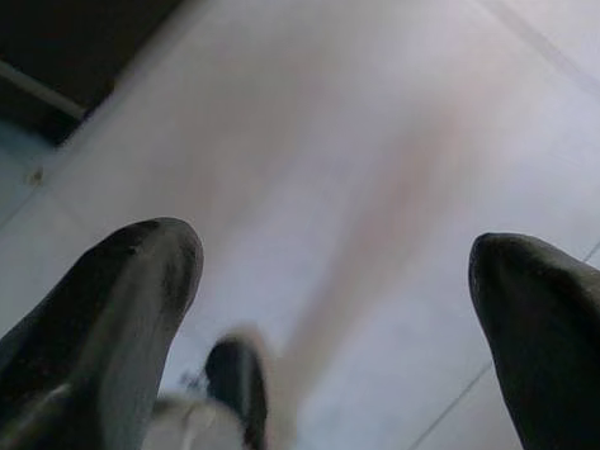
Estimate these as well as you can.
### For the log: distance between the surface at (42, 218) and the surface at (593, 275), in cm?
The distance is about 70.2 centimeters.

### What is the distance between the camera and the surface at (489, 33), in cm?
It's about 63.5 centimeters away.

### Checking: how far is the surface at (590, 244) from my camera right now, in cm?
It's about 62.9 centimeters away.

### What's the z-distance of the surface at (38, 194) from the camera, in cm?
66.9 centimeters or so.

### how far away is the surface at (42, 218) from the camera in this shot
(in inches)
Close to 26.2 inches.

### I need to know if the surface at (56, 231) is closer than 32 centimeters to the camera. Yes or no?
no

